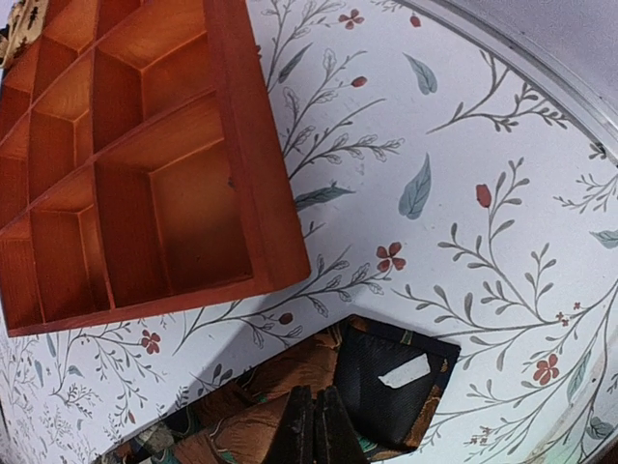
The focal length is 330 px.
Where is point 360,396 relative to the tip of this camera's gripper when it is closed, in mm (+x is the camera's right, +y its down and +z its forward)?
(23, 30, 54)

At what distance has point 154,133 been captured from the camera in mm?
145

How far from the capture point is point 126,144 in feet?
0.47

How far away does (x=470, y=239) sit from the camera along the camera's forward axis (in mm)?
142

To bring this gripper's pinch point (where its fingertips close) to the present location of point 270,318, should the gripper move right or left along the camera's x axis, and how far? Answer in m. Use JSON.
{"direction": "left", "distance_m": 0.022}

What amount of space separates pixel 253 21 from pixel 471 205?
0.17 m

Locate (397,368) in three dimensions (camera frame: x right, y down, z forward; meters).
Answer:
(0.041, 0.066, 0.143)

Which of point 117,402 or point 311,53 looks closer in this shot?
point 311,53

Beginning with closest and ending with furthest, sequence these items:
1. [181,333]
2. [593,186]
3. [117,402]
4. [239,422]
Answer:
[593,186], [239,422], [181,333], [117,402]

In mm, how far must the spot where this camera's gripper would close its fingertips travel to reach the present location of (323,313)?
69

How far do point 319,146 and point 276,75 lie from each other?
5.1 cm

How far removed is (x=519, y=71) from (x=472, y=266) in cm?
10.5

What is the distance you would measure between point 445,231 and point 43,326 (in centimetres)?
25.3

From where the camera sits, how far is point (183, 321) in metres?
0.19

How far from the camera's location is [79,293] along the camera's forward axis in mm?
200

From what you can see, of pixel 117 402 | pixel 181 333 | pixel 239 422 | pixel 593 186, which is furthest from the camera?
pixel 117 402

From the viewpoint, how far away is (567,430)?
0.394ft

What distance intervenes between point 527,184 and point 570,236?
35mm

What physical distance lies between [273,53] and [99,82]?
10.9 centimetres

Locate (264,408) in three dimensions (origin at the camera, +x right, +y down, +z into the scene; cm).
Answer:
(-2.4, 9.3, 15.3)

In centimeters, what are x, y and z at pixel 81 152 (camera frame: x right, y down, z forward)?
(-18.6, -6.3, 21.8)

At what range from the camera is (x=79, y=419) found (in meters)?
0.23

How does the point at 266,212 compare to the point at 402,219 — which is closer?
the point at 266,212

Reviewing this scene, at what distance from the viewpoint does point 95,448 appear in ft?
0.73

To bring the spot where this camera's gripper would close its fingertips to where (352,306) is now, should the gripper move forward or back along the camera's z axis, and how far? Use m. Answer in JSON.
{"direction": "forward", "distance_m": 0.064}

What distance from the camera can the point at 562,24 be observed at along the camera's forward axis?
0.12 m

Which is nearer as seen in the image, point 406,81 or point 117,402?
point 406,81
